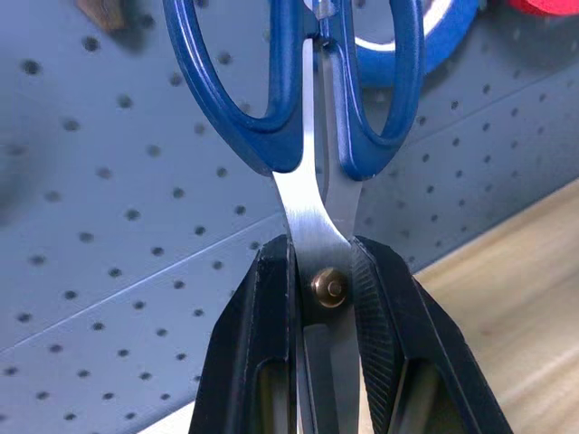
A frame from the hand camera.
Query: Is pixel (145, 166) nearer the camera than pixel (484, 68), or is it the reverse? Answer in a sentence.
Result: Pretty sure it's pixel (145, 166).
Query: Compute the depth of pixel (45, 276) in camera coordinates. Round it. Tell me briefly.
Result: Roughly 18 cm.
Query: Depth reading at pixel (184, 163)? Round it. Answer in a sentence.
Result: I'd say 18 cm.
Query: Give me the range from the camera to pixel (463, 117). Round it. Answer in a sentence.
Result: It's 24 cm away.
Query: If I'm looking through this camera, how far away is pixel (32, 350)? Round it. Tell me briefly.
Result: Roughly 20 cm.
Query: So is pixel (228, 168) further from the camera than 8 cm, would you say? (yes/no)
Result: yes
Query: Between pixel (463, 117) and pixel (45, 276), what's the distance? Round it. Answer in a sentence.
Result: The distance is about 27 cm.
